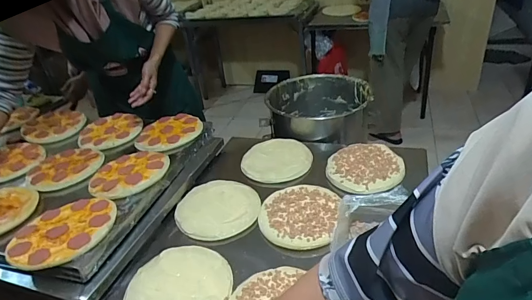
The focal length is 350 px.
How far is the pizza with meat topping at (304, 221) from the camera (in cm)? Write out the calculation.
Opposite edges: (258, 217), (338, 217)
Actual size ≈ 18.6 cm
Apparent size = 338 - 258 = 80 px
Distance from the camera = focal length × actual size / apparent size = 350 × 18.6 / 80 = 81.4 cm
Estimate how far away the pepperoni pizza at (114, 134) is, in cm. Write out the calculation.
Opposite edges: (77, 141), (143, 123)
Actual size ≈ 21.8 cm
Apparent size = √((143 - 77)² + (141 - 123)²) = 68 px
Distance from the camera = focal length × actual size / apparent size = 350 × 21.8 / 68 = 112.2 cm
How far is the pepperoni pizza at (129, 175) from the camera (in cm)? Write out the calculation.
Opposite edges: (88, 188), (170, 161)
Actual size ≈ 21.7 cm
Apparent size = √((170 - 88)² + (188 - 161)²) = 86 px
Distance from the camera = focal length × actual size / apparent size = 350 × 21.7 / 86 = 88.3 cm
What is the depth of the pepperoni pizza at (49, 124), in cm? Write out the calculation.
Opposite edges: (21, 135), (86, 118)
Actual size ≈ 22.6 cm
Apparent size = √((86 - 21)² + (135 - 118)²) = 67 px
Distance from the camera = focal length × actual size / apparent size = 350 × 22.6 / 67 = 118.1 cm
